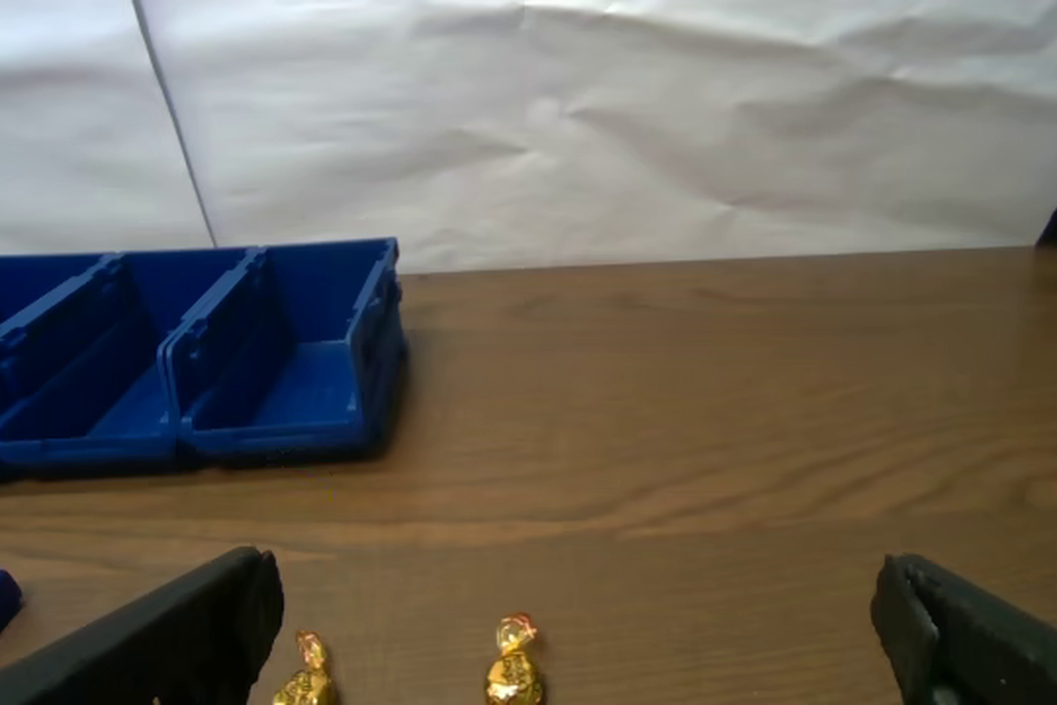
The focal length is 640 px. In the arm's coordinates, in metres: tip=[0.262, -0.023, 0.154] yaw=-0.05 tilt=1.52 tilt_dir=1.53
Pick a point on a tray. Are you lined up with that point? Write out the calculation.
Tray: at (194, 363)
Where the gripper would land if it went straight down: below the image
Offset right in the image ≈ -0.225 m
Offset up in the image ≈ 0.228 m
Image right, in the arm's axes = (cos(yaw), sin(yaw)) = (cos(-0.05), sin(-0.05)) = (0.999, -0.050)
Image up, in the arm's axes = (-sin(yaw), cos(yaw)) = (0.050, 0.999)
Move = offset right · image right + offset up · image up = -0.225 · (0.999, -0.050) + 0.228 · (0.050, 0.999) = (-0.213, 0.239) m
Goal = tip + move = (0.262, -0.023) + (-0.213, 0.239) = (0.049, 0.216) m
Length of the move = √((-0.213)² + 0.239²) = 0.320 m
Lined up (within 0.02 m)? 0.320 ≥ 0.02, so no
